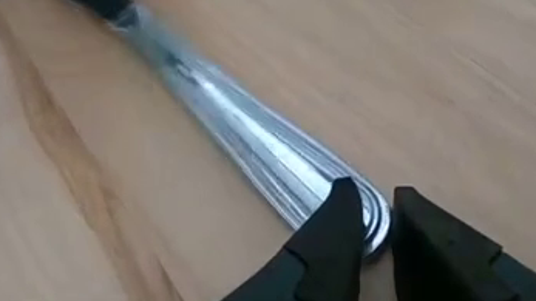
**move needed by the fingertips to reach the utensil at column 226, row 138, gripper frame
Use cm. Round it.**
3 left; 1 up; 1 forward

